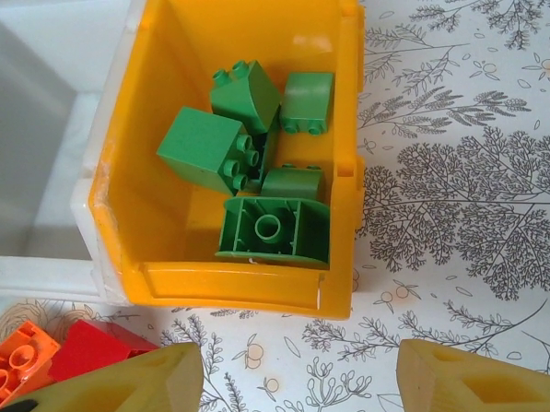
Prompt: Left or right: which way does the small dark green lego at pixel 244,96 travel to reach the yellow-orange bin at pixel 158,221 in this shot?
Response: Left.

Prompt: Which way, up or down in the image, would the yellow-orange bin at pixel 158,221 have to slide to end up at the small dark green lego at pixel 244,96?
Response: Up.

